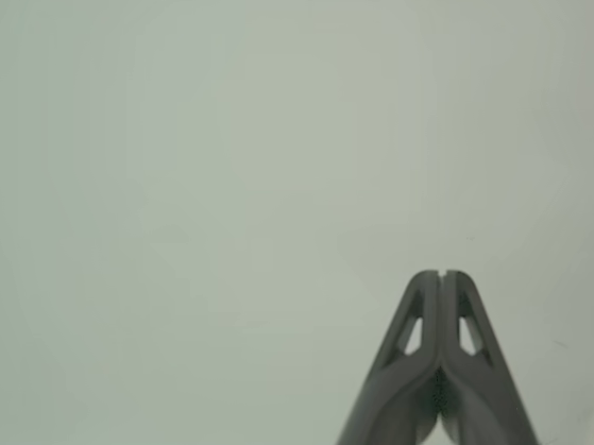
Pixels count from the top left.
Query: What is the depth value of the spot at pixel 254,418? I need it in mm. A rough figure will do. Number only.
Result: 1004
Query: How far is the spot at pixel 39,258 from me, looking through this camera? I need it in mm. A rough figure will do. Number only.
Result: 890
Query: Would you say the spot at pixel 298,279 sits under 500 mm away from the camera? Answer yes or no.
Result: no
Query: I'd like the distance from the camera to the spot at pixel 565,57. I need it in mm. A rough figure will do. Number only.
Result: 592
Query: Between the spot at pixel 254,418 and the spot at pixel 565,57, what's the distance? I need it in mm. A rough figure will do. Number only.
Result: 809
